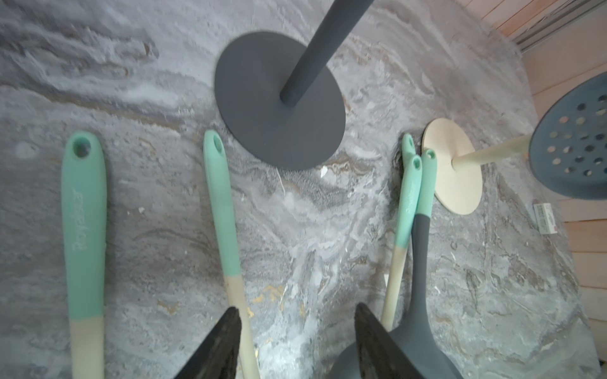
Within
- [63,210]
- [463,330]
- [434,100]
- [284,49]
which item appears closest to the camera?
[63,210]

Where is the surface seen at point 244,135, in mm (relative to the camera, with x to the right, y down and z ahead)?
(-48, -49, 188)

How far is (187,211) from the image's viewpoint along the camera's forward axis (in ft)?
0.531

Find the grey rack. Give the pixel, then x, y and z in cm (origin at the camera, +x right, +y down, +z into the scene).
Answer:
(279, 109), at (-1.8, -7.8, 20.8)

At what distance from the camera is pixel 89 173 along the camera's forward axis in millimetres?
133

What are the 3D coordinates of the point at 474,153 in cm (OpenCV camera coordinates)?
(23.8, -5.1, 28.6)

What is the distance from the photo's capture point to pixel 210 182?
16.0 cm

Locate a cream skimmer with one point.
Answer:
(234, 282)

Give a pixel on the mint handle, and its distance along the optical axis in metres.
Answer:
(222,203), 0.160 metres

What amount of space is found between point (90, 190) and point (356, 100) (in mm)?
259

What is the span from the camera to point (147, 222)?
15.0 centimetres

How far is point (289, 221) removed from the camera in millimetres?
194

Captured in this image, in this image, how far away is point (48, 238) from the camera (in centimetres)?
13.0

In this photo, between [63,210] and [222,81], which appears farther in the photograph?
[222,81]

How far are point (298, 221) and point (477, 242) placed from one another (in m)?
0.292

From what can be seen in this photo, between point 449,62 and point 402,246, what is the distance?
1.134ft

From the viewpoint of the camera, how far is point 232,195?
17.8 cm

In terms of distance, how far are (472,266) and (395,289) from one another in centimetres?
17.7

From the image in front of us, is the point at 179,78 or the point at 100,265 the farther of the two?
the point at 179,78

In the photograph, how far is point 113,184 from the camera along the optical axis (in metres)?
0.146
